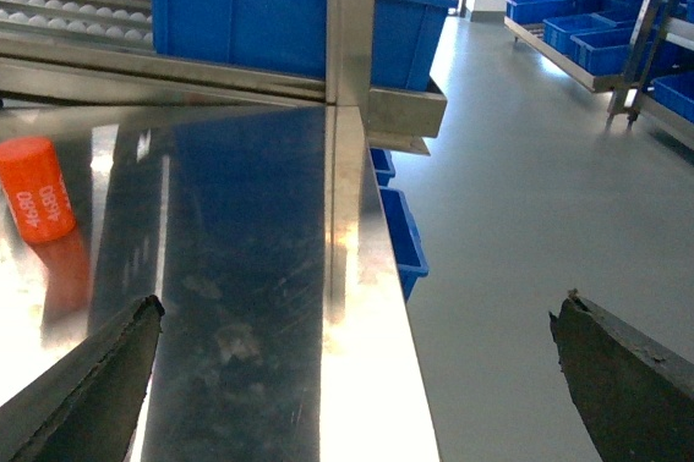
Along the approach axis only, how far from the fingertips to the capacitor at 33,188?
27.8 cm along the approach axis.

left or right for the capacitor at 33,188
I'd say left.

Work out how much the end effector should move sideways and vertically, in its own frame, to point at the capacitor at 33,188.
Move 24.5 cm to the left and 12.7 cm down.

